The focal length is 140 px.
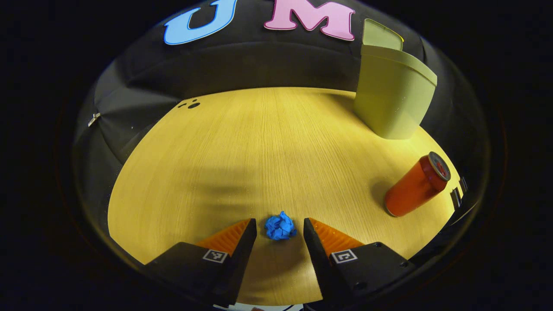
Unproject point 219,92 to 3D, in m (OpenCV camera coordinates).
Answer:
(-0.264, -0.347, 0.520)

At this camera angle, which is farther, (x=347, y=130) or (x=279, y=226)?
(x=347, y=130)

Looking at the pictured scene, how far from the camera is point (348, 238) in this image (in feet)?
0.297

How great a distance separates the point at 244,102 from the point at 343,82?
438 millimetres

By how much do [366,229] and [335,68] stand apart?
0.598 metres

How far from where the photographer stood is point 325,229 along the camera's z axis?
11.4 centimetres

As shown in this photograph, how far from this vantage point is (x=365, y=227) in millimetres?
143

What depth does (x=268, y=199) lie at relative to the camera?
7.20 inches

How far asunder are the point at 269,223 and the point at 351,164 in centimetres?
18.1

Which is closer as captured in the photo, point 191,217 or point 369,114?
point 191,217

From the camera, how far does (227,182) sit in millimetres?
201

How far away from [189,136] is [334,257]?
369 millimetres

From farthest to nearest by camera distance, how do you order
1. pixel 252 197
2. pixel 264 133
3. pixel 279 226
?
pixel 264 133
pixel 252 197
pixel 279 226

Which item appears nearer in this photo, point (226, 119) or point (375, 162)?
point (375, 162)

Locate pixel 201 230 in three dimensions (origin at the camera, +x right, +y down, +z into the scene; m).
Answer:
(-0.104, 0.108, 0.143)

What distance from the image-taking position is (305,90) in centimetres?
51.6

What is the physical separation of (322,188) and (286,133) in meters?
0.154

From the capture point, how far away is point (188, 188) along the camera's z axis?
18.8 cm

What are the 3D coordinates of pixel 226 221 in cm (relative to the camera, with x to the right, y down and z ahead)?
(-6.8, 9.3, 15.7)

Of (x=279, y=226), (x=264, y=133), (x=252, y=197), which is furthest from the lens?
(x=264, y=133)

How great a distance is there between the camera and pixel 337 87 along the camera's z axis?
1.677 ft

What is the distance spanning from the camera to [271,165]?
227mm

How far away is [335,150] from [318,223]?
0.173 meters
